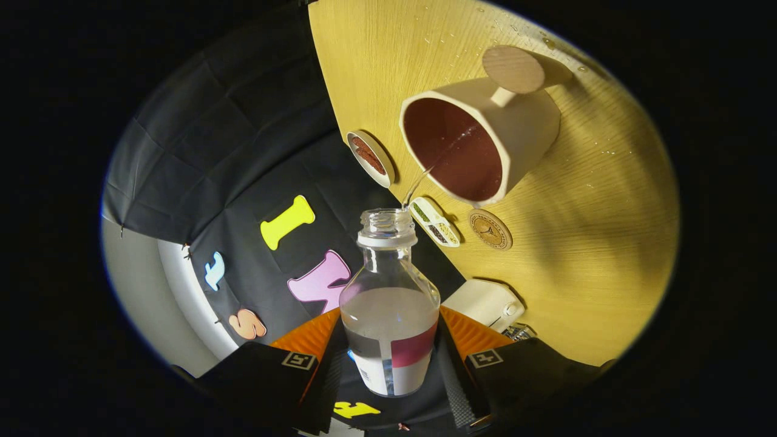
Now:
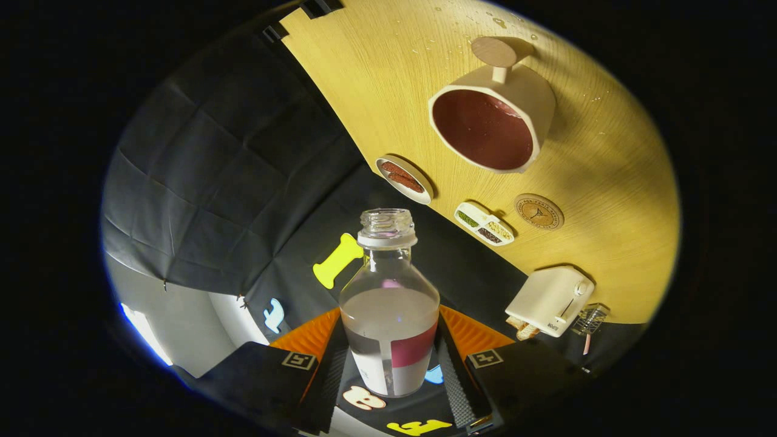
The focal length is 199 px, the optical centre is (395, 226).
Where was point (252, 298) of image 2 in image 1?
[196, 249]
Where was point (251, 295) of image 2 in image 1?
[195, 246]
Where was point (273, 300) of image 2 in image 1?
[216, 253]
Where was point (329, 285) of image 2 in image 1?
[273, 246]
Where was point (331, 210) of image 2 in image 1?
[291, 171]
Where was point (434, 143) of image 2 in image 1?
hidden
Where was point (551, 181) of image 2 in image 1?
[512, 207]
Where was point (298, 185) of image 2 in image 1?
[266, 140]
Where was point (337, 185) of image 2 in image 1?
[305, 147]
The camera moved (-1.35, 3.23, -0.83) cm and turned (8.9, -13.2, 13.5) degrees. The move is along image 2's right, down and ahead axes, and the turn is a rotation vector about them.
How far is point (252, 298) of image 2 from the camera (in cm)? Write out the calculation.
In image 1: (196, 249)
Lens distortion: too large to triangulate
Depth ~ 102.9 cm
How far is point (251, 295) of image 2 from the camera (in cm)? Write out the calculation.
In image 1: (195, 246)
Lens distortion: too large to triangulate
Depth ~ 104.4 cm
